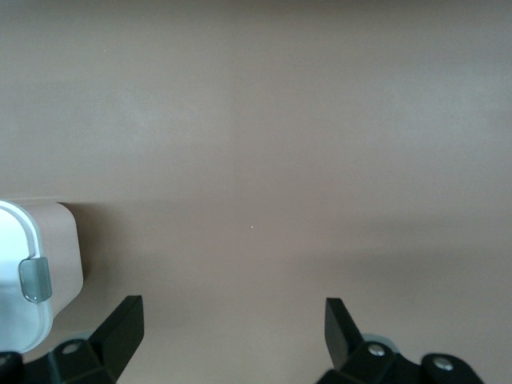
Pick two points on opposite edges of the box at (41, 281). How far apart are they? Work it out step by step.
True size ≈ 21.7 cm
Edges: (41, 203), (41, 341)
Size in the image = 341 − 203 = 138 px
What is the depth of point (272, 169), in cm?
57.2
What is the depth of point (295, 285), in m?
0.598
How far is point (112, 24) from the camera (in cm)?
54.7
